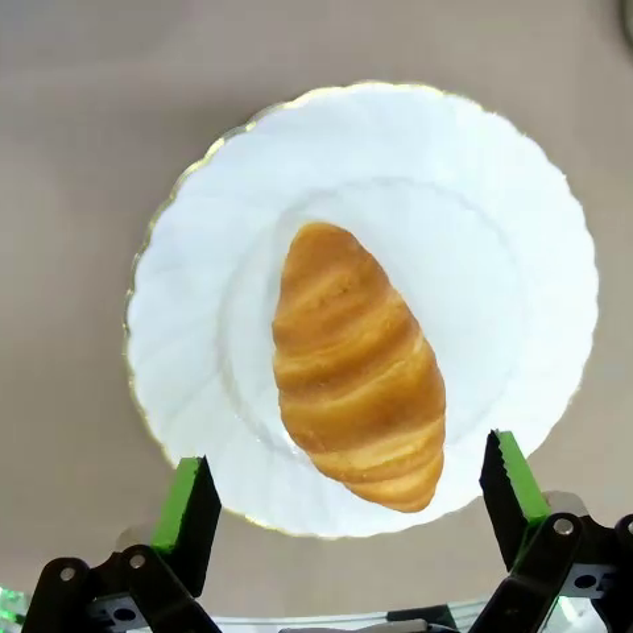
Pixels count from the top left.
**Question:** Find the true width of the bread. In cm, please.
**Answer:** about 6.6cm

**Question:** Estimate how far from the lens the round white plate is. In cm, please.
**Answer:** about 19.0cm

